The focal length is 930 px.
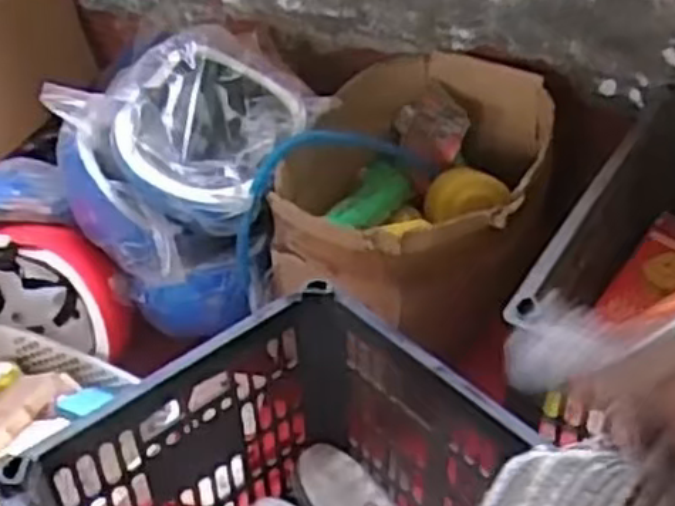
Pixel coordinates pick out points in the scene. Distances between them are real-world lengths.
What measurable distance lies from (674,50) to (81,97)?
0.73 m

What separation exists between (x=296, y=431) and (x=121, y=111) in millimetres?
406

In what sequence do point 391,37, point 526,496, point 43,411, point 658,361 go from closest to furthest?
1. point 658,361
2. point 526,496
3. point 43,411
4. point 391,37

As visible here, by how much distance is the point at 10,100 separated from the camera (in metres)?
1.40

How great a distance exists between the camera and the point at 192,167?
1018 mm

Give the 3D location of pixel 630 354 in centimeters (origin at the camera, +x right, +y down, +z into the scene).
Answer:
(8.5, 3.0, 26.7)

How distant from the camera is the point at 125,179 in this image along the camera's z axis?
1072mm

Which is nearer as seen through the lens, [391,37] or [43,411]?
[43,411]

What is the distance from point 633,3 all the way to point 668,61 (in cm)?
9.2

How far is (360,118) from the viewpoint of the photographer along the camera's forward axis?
130.2cm

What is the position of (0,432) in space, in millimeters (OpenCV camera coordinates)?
(-363, 194, 1032)

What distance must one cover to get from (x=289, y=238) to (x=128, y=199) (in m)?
0.19

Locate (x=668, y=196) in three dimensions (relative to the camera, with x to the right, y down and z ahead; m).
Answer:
(0.439, -0.074, 1.214)

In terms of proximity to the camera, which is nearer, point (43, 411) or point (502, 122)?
point (43, 411)

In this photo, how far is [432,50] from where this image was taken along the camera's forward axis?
4.140 ft

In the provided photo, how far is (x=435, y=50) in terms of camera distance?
49.67 inches

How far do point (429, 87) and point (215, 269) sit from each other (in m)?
0.41

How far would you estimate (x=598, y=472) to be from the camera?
296 mm

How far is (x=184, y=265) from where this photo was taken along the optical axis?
3.521 feet

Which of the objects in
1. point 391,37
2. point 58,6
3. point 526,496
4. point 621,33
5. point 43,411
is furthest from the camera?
point 58,6

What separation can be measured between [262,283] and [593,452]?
2.705 feet

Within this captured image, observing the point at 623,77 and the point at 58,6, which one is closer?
the point at 623,77

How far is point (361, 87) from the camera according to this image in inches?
50.41
